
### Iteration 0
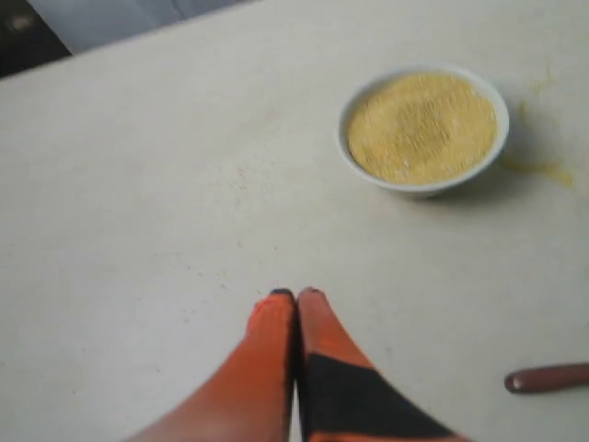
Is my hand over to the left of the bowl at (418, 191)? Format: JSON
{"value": true}

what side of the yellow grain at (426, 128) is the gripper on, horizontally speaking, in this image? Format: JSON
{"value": "left"}

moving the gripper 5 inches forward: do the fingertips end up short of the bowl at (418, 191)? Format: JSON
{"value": true}

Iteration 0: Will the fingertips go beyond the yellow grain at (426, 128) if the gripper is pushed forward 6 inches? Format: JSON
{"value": false}


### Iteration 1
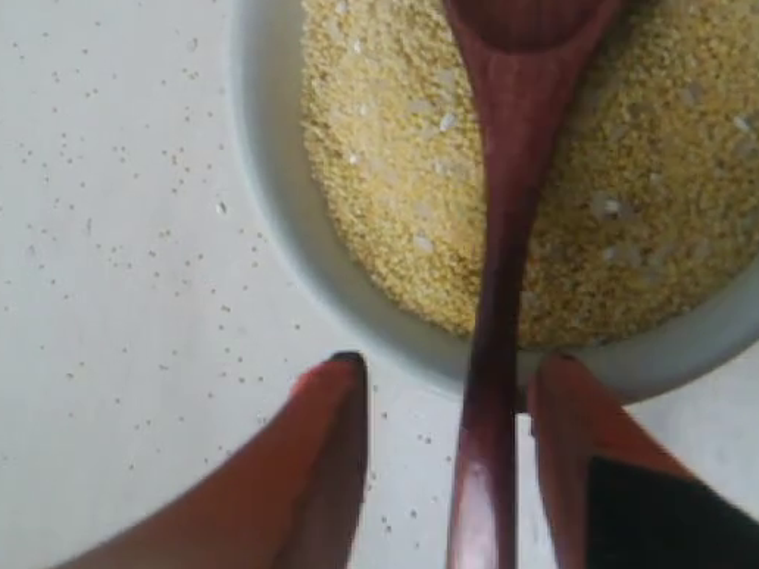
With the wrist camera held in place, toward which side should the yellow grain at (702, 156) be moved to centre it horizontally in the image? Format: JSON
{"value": "left"}

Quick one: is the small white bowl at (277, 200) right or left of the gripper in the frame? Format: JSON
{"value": "left"}

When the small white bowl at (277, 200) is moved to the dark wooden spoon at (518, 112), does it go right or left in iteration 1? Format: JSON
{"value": "right"}

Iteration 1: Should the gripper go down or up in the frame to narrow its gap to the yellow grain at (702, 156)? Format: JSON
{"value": "up"}

